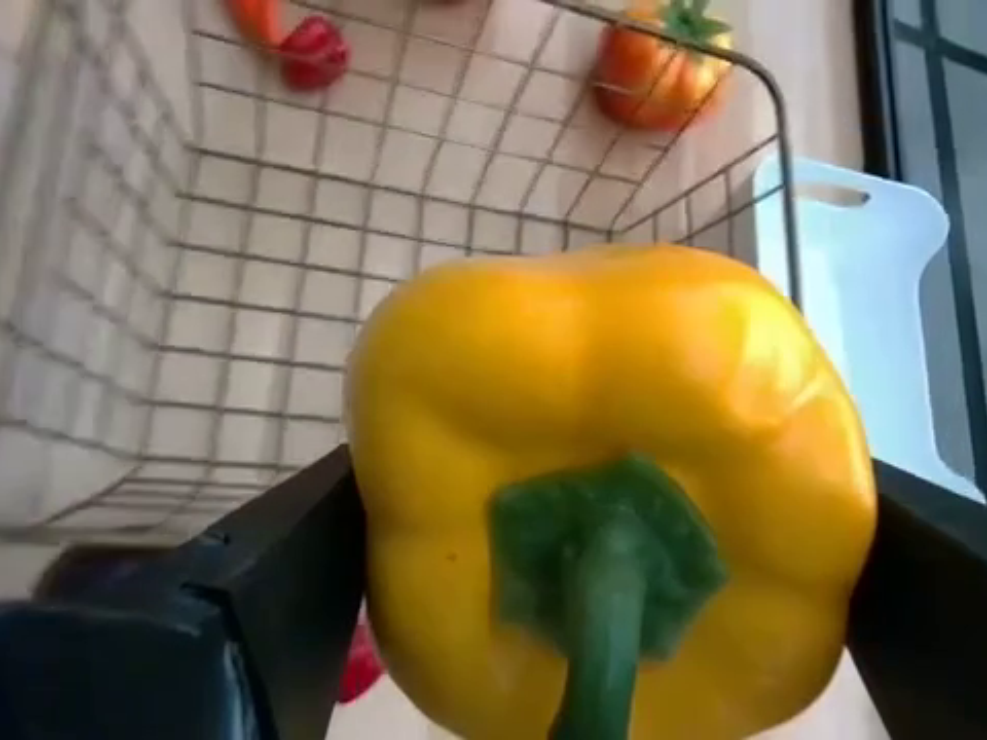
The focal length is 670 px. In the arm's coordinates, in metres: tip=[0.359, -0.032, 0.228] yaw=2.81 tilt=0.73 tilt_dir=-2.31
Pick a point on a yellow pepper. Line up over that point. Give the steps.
Yellow pepper: at (609, 449)
Going straight down, the gripper lands at: (586, 486)
Gap right in the picture ≈ -0.010 m (measured parallel to the ground, though from here the point appears right of the landing spot)
Gap up in the picture ≈ 0.001 m
Picture right, in the arm's axes = (cos(yaw), sin(yaw)) = (cos(2.81), sin(2.81)) = (-0.946, 0.326)
Picture up, in the arm's axes = (-sin(yaw), cos(yaw)) = (-0.326, -0.946)
Move = gap right × picture right + gap up × picture up = -0.010 × (-0.946, 0.326) + 0.001 × (-0.326, -0.946) = (0.009, -0.004) m
Target = tip + move = (0.359, -0.032) + (0.009, -0.004) = (0.368, -0.036) m
Distance to move = √(0.009² + (-0.004)²) = 0.010 m
Lined up before the move (within 0.02 m)? 0.010 < 0.02, so yes
